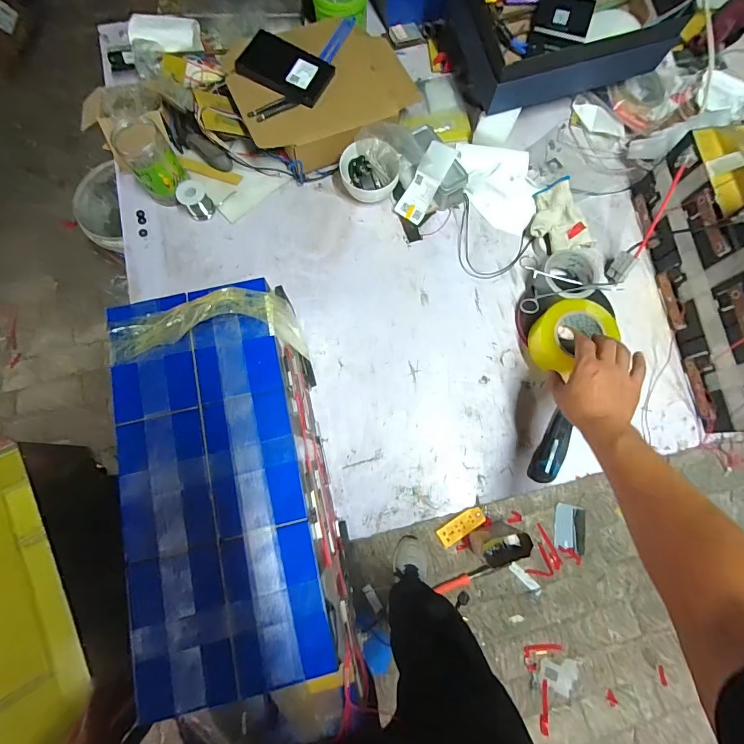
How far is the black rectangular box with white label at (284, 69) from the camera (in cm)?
72.6
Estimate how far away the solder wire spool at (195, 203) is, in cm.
73.6
